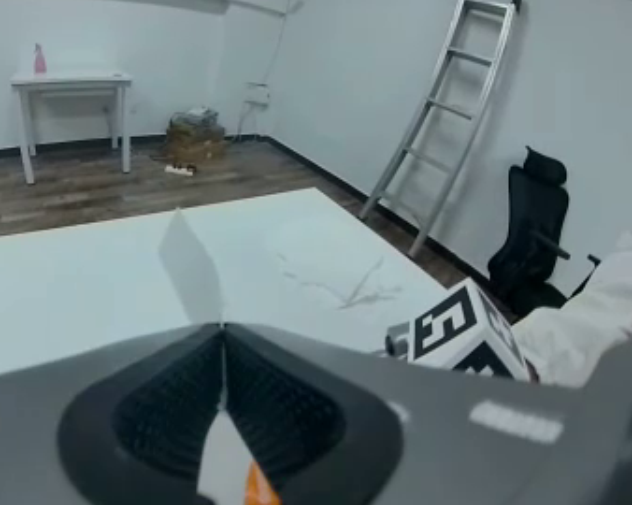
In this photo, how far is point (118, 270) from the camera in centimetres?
32.9

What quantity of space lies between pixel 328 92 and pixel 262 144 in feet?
2.785

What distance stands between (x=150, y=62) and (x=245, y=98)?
3.100 feet

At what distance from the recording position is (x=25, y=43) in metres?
0.792

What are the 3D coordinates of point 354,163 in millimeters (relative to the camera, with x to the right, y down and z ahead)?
(317, -674, 2185)

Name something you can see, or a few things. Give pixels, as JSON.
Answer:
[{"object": "white tissue", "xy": [187, 266]}]

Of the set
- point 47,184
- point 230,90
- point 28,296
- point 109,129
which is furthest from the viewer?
point 230,90

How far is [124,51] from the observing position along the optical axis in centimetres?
131.0

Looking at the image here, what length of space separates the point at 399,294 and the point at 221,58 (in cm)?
229.4

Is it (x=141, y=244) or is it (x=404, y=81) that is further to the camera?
(x=404, y=81)

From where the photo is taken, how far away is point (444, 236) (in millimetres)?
1966

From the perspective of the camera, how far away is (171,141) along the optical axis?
1.822 meters

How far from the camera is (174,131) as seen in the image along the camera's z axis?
179.1cm

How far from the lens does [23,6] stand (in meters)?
0.639

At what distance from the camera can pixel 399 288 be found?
1.654 feet

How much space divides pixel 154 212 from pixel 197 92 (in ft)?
4.059

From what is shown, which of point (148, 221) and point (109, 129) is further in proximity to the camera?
point (109, 129)

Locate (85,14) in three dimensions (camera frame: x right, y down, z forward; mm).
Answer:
(-1360, -1490, 956)
